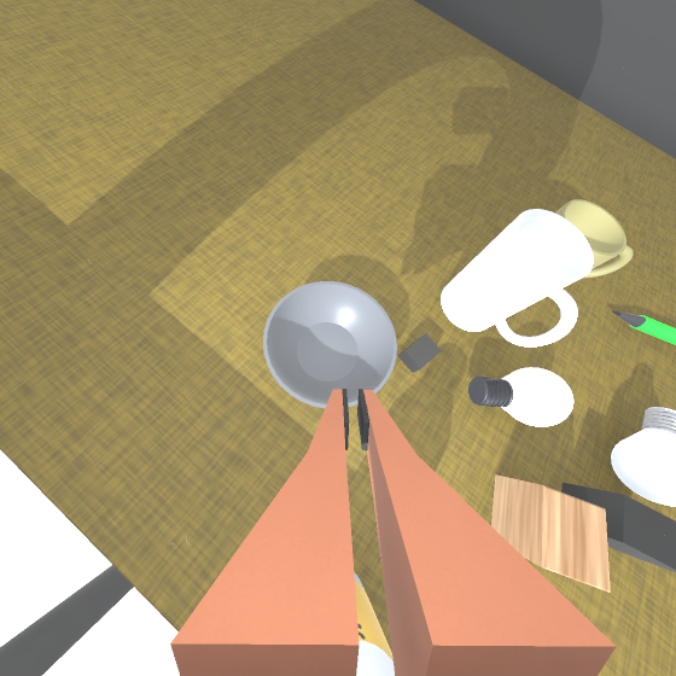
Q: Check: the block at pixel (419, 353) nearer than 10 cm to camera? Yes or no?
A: No.
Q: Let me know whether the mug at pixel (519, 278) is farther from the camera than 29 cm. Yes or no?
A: No.
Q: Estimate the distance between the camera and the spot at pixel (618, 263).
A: Approx. 28.1 cm.
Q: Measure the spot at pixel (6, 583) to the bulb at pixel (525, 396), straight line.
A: Approx. 77.4 cm.
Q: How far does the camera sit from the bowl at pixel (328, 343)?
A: Approx. 24.5 cm.
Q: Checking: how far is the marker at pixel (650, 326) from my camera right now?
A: Approx. 30.5 cm.
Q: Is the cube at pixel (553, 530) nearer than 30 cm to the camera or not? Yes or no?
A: Yes.
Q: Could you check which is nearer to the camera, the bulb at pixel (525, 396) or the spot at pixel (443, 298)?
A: The bulb at pixel (525, 396).
